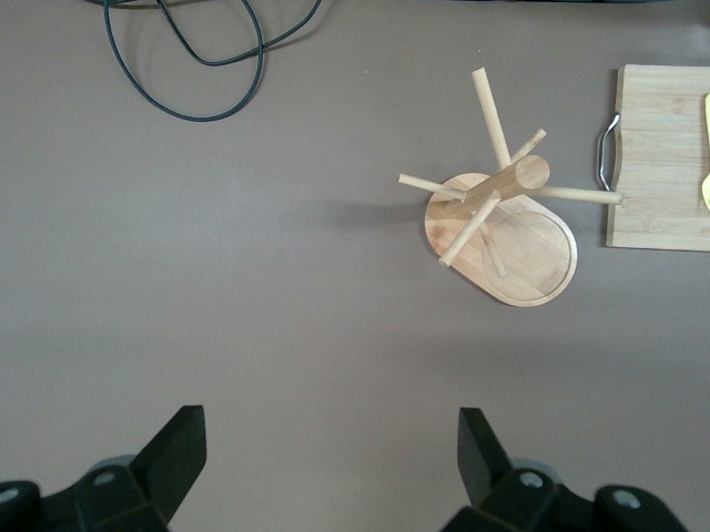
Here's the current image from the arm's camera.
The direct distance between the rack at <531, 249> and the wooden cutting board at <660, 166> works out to 20 cm.
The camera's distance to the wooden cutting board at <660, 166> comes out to 56 cm.
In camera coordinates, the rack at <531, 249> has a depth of 58 cm.
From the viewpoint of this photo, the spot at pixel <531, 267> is 58 cm away.
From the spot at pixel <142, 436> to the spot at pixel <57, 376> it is 15 cm.
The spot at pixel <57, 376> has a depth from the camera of 62 cm.
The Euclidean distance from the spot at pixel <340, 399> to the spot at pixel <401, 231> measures 25 cm.
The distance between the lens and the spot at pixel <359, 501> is 61 cm.
